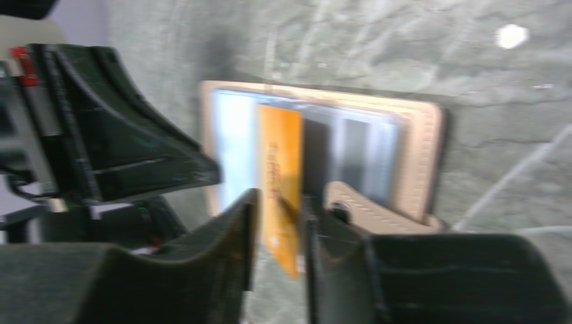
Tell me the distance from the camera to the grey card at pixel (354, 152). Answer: 12 cm
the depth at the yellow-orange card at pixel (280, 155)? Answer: 15 cm
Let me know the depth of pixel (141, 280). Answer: 4 cm
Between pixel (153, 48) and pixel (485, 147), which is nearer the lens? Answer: pixel (485, 147)
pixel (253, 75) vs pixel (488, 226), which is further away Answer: pixel (253, 75)
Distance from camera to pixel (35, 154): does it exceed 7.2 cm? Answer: yes
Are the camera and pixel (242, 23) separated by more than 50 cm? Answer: no
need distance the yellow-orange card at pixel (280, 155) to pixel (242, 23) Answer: 10 cm
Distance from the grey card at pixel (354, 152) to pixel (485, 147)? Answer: 5 cm
